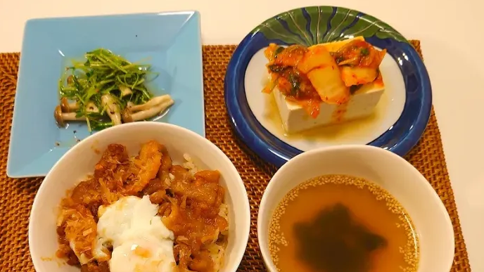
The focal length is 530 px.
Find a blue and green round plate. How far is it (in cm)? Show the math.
Location: (314, 30)
Endpoints: (226, 83), (430, 88)
Size in the image = sqrt((430 - 226)^2 + (88 - 83)^2) = 204 px
Physical size ≈ 17.1 cm
Depth = focal length * physical size / size in the image = 530 * 17.1 / 204 = 44.4 cm
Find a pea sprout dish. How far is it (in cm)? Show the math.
Location: (107, 92)
Endpoints: (58, 91), (172, 99)
Size in the image = sqrt((172 - 58)^2 + (99 - 91)^2) = 114 px
Physical size ≈ 10.1 cm
Depth = focal length * physical size / size in the image = 530 * 10.1 / 114 = 47.0 cm
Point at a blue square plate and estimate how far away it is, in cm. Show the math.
Location: (83, 38)
Endpoints: (14, 114), (200, 34)
Size in the image = sqrt((200 - 14)^2 + (114 - 34)^2) = 202 px
Physical size ≈ 18.0 cm
Depth = focal length * physical size / size in the image = 530 * 18.0 / 202 = 47.2 cm
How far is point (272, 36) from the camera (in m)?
0.46
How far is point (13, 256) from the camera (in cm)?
40.8
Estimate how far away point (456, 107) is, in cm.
46.6
